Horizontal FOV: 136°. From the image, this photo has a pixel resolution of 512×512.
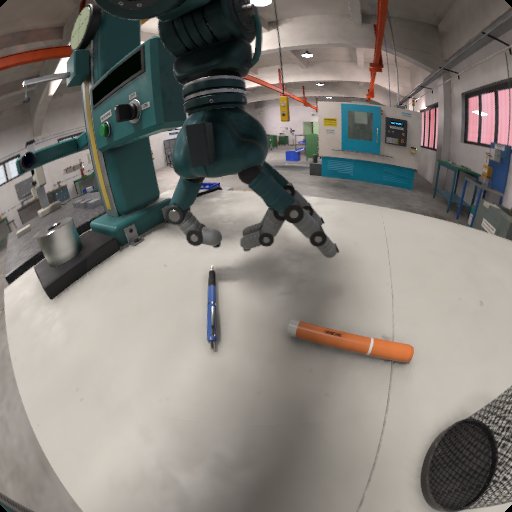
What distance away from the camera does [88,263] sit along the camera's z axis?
0.314 m

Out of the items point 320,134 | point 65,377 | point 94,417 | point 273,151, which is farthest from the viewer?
point 273,151

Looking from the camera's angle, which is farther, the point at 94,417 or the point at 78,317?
the point at 78,317

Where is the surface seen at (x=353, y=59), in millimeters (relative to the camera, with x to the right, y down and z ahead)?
(3961, -7983, 5478)

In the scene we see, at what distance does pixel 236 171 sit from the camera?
16.1 cm

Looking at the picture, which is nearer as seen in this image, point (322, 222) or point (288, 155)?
point (322, 222)

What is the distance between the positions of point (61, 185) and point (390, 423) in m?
9.532

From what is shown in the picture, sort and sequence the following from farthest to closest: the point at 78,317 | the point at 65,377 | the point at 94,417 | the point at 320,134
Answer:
the point at 320,134 → the point at 78,317 → the point at 65,377 → the point at 94,417

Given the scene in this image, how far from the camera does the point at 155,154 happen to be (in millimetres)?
9208

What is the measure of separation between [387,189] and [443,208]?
4.139 feet

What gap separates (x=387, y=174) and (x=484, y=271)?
188.83 inches

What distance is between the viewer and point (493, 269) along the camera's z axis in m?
0.224

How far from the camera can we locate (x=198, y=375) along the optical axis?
0.539 feet

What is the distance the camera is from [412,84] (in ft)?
16.030

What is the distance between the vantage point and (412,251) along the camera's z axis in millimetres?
300

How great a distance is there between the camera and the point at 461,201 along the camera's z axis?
2.255m

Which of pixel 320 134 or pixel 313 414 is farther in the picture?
pixel 320 134

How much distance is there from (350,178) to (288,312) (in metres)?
4.995

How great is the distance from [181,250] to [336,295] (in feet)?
0.847

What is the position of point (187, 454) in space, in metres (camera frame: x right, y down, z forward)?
(-0.050, 0.144, 0.103)

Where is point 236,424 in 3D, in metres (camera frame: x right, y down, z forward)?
(-0.015, 0.126, 0.126)

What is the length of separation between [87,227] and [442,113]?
6414mm

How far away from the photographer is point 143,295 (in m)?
0.259
